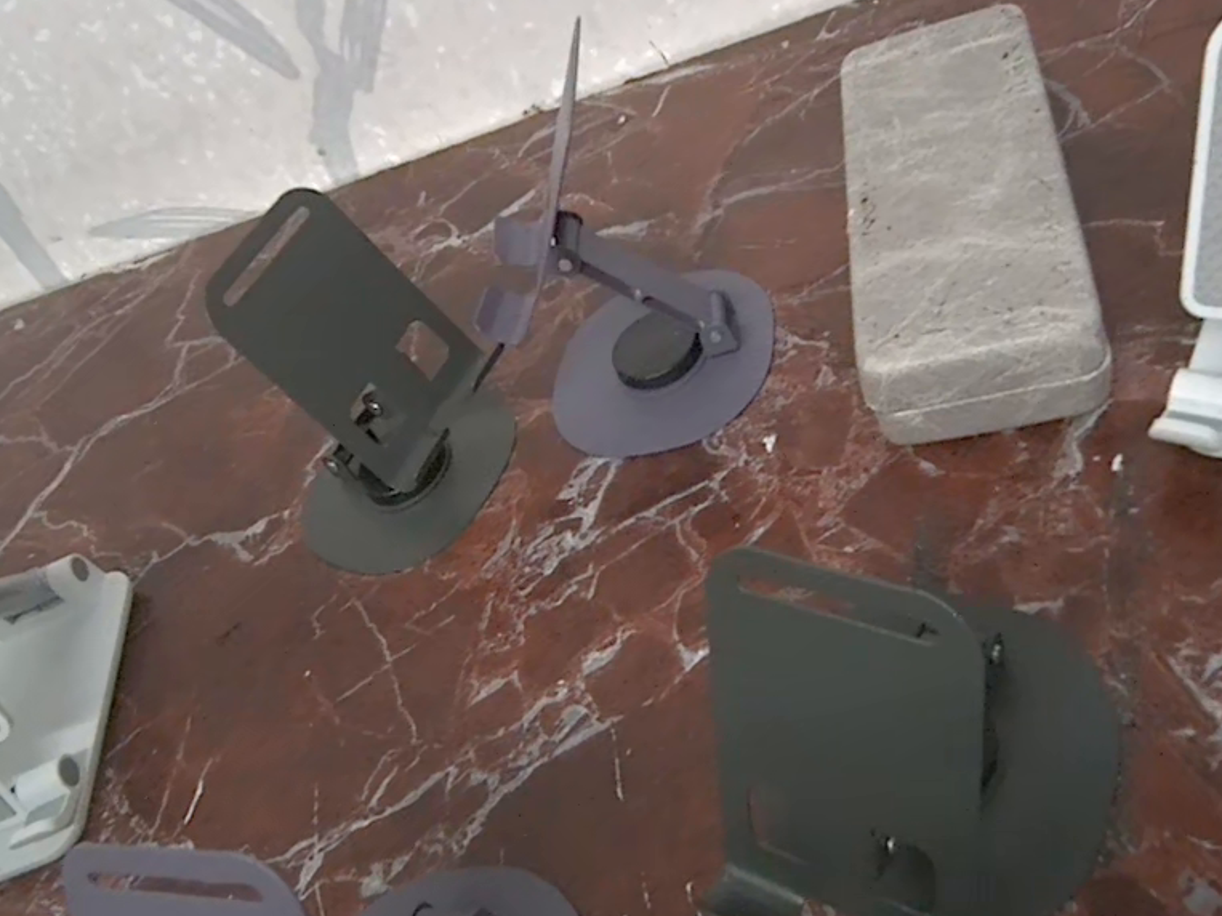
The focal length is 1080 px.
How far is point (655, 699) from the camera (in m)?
0.302
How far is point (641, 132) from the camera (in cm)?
48.7
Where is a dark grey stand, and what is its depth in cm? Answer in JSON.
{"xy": [918, 716], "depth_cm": 20.2}
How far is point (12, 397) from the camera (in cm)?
54.6
